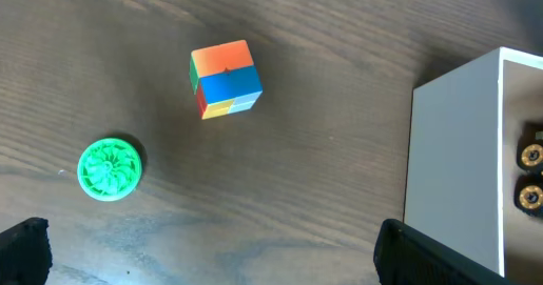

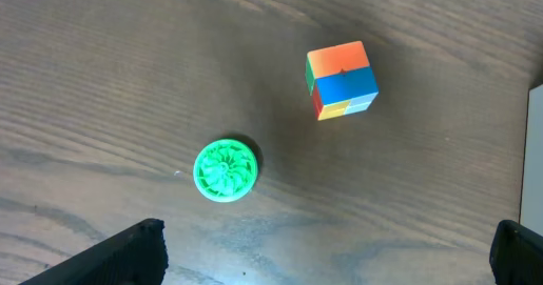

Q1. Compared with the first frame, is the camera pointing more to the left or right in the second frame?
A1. left

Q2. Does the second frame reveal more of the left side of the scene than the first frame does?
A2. yes

